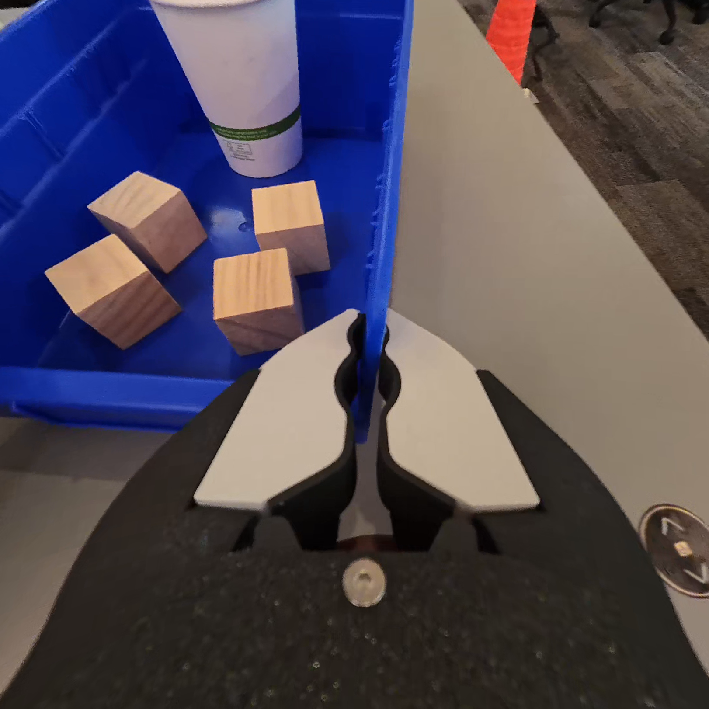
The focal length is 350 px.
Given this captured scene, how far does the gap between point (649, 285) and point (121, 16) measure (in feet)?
1.31

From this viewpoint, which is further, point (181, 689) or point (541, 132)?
point (541, 132)

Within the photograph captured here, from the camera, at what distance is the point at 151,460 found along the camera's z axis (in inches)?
2.89

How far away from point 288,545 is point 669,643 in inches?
2.14

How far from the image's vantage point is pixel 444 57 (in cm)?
36.2

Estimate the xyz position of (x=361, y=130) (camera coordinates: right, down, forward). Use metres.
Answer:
(0.007, -0.196, 0.295)

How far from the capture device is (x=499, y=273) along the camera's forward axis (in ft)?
0.74

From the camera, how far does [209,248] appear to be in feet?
0.79

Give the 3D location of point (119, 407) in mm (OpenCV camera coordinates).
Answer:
(-88, 19, 138)

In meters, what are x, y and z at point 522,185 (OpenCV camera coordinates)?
(0.132, -0.134, 0.264)

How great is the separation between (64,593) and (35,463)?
6.95 inches

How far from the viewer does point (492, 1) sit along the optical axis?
6.886 feet

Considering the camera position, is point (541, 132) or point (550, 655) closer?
point (550, 655)

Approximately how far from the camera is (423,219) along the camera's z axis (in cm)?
25.2

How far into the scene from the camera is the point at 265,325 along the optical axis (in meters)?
0.18

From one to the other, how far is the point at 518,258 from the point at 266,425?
0.22 m

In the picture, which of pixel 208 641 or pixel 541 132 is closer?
pixel 208 641

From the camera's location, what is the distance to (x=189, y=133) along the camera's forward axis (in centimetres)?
30.3

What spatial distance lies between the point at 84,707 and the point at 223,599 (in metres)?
0.02

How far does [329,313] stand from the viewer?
21.4cm
